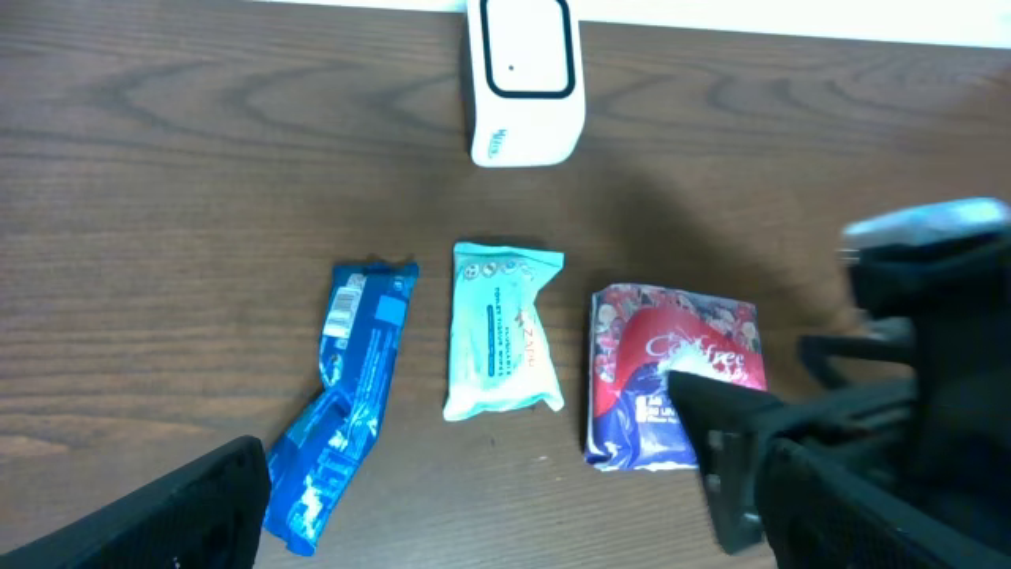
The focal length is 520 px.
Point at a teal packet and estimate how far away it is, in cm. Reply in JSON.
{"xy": [503, 378], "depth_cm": 34.2}
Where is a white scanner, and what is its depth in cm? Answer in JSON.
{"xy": [525, 97], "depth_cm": 38.5}
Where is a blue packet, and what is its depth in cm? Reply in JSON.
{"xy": [318, 455], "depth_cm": 30.5}
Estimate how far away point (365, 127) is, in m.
0.42
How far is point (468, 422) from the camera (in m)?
0.36
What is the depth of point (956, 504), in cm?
14.7
